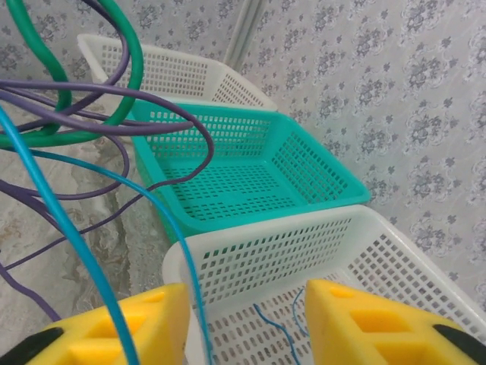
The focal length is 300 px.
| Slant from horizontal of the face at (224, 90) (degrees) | 77 deg |
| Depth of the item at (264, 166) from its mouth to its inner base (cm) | 10.2 centimeters |
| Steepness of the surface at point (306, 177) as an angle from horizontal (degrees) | 77 deg |
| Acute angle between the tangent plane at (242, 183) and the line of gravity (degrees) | 90 deg |
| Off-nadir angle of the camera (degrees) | 56 deg |
